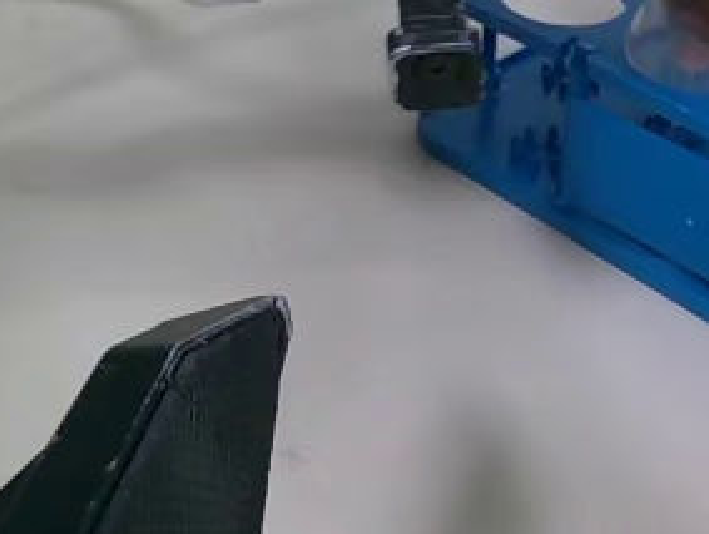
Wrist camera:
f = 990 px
[request] Out of pixel column 194, row 382 and pixel column 592, row 437, which is closer in? Answer in a sentence.
[reply] Between pixel column 194, row 382 and pixel column 592, row 437, the one more in the foreground is pixel column 194, row 382.
[request] Out of pixel column 564, row 221 and pixel column 36, row 520, which is closer in? Answer in a sentence.
[reply] Between pixel column 564, row 221 and pixel column 36, row 520, the one more in the foreground is pixel column 36, row 520.
[request] Out of pixel column 449, row 16 and pixel column 311, row 229, which is closer in? Answer in a sentence.
[reply] Between pixel column 449, row 16 and pixel column 311, row 229, the one more in the foreground is pixel column 449, row 16.
[request] How much distance separates the camera from pixel column 271, row 174? [centimeters] Answer in a sentence.
[reply] From where the picture was taken, pixel column 271, row 174 is about 24.0 cm away.
[request] Taking depth into account, what's the distance between pixel column 564, row 221 and pixel column 271, row 174? [centimeters] Answer in a sentence.
[reply] In the real scene, pixel column 564, row 221 and pixel column 271, row 174 are separated by 7.0 cm, point to point.
[request] Next, the distance between pixel column 449, row 16 and pixel column 311, row 229. [centimeters] Answer in a sentence.
[reply] Between pixel column 449, row 16 and pixel column 311, row 229, the distance is 9.4 cm.
[request] Next, the distance between pixel column 592, row 437 and pixel column 194, row 382. [centimeters] Answer in a sentence.
[reply] Between pixel column 592, row 437 and pixel column 194, row 382, the distance is 11.3 cm.
